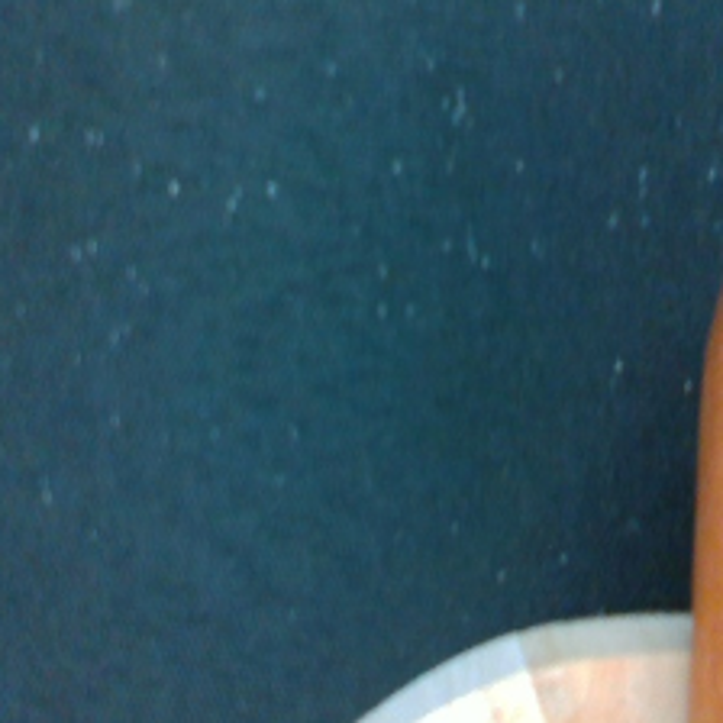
> What's the distance from my viewpoint to the point at [440, 405]?
The point at [440, 405] sits about 8.0 cm away.
> How far off is the point at [382, 250] from whoever took this picture?
It's about 8.0 cm away.
> Camera-to-point at [501, 240] range?
That's 8.0 cm.
> At what distance from the camera does the point at [624, 608] appear?
Its depth is about 8.1 cm.
